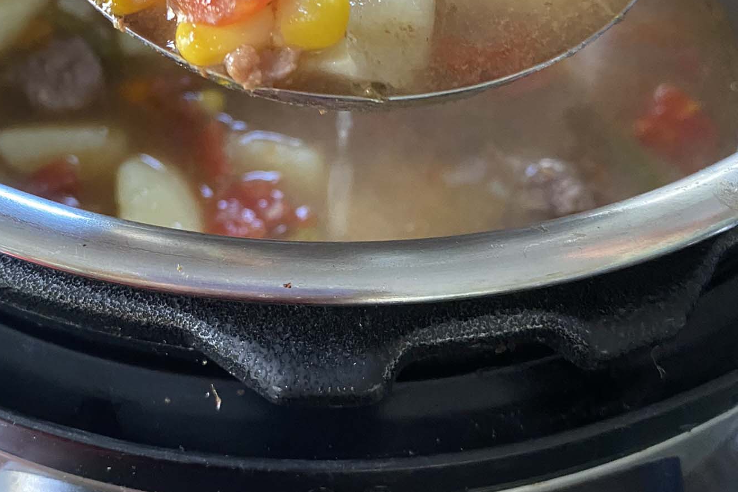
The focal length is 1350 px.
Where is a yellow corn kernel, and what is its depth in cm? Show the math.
Location: (222, 38)
Edge pixels: (176, 48), (274, 26)
Size in the image = √((274 - 176)² + (48 - 26)²) = 100 px
Physical size ≈ 1.3 cm
Distance = focal length × physical size / size in the image = 1350 × 1.3 / 100 = 17.6 cm
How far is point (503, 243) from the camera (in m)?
0.14
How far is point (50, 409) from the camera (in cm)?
15.7
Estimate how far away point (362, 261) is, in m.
0.14
